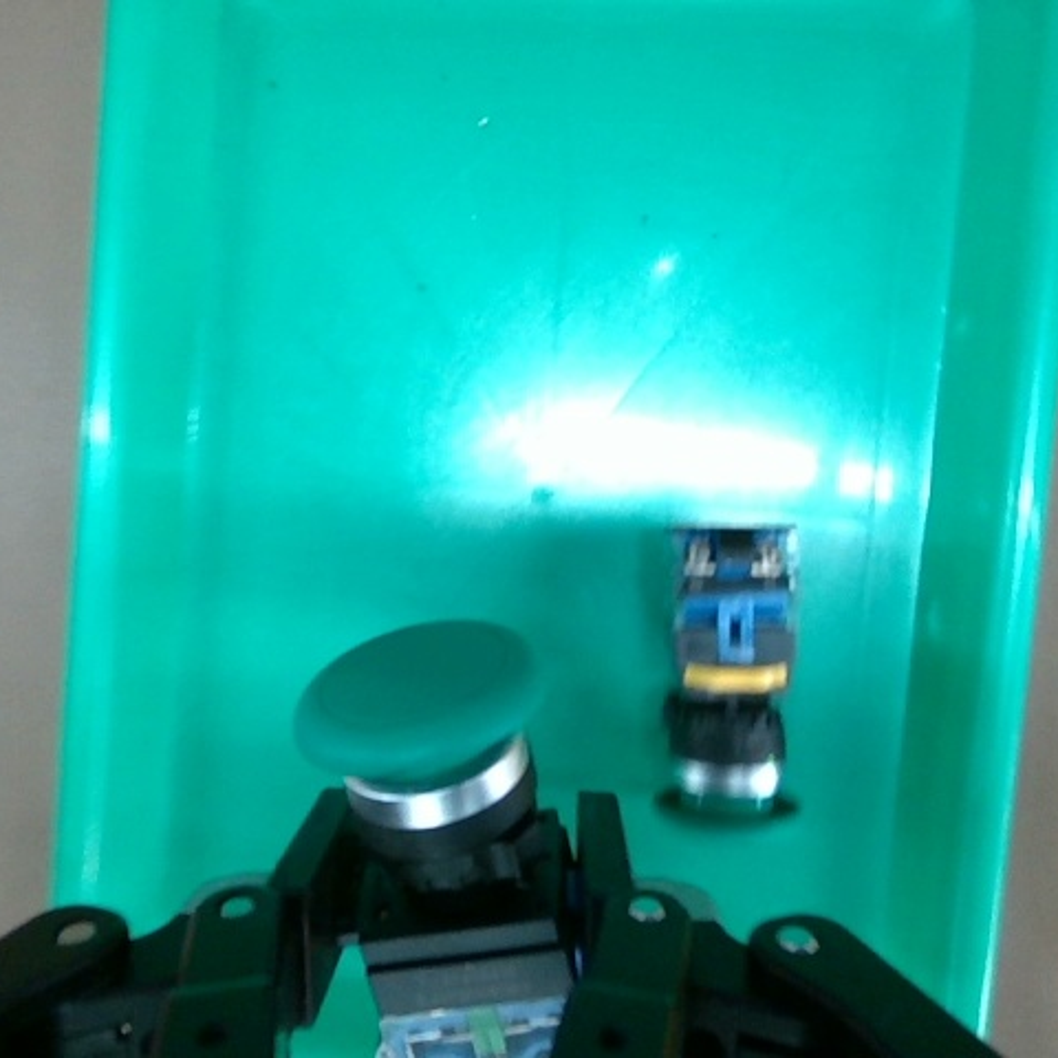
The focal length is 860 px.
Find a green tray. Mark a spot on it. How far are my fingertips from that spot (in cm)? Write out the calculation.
Where the fingertips would meet: at (471, 843), depth ≈ 16.4 cm
Green tray: at (486, 292), depth ≈ 23.9 cm
Ahead = object depth - fingertip depth = 23.9 - 16.4 = 7.5 cm
Right of the fingertips ≈ -0.1 cm
Down from the fingertips ≈ -12.7 cm
Straight-line distance = √(ahead² + right² + down²) = √(7.5² + (-0.1)² + (-12.7)²) = 14.7 cm
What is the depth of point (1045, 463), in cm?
20.6
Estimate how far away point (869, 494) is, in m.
0.23
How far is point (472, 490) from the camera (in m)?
0.24
